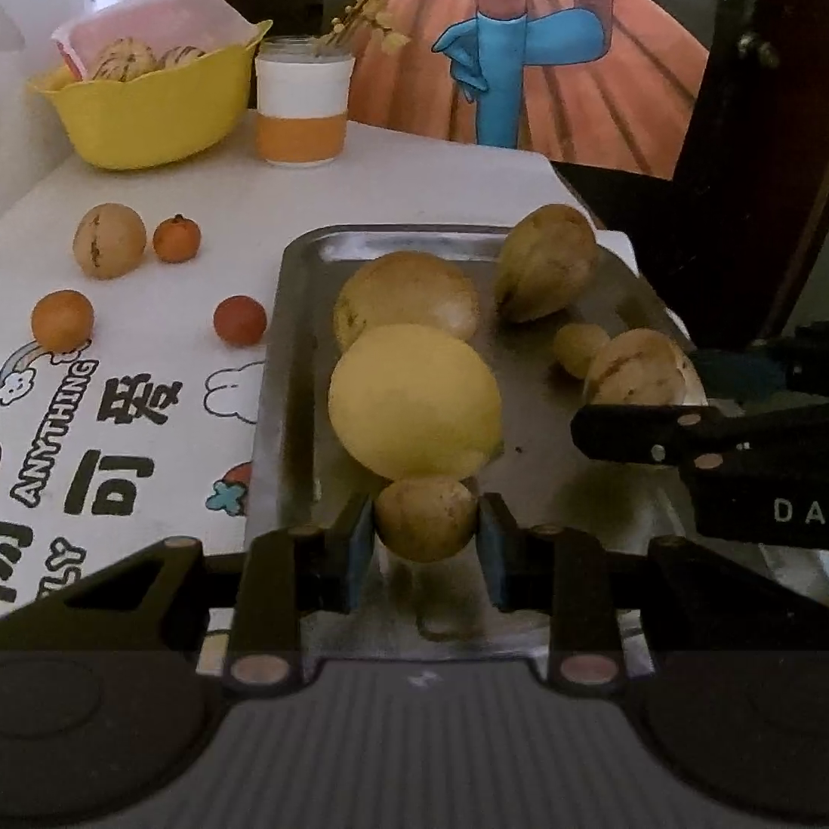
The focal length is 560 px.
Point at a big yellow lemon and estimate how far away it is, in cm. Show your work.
Position in the image: (413, 397)
Endpoints: (328, 402), (500, 402)
Span in the image = 500 - 328 = 172 px
True span: about 5.7 cm
Depth = focal length * true span / span in the image = 560 * 5.7 / 172 = 18.6 cm
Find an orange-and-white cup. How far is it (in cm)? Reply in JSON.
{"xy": [304, 77], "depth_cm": 38.7}
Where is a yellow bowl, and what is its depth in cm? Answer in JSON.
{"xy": [157, 118], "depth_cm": 36.1}
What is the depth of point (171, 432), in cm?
20.5
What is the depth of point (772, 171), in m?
0.73
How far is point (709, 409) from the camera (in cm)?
14.5
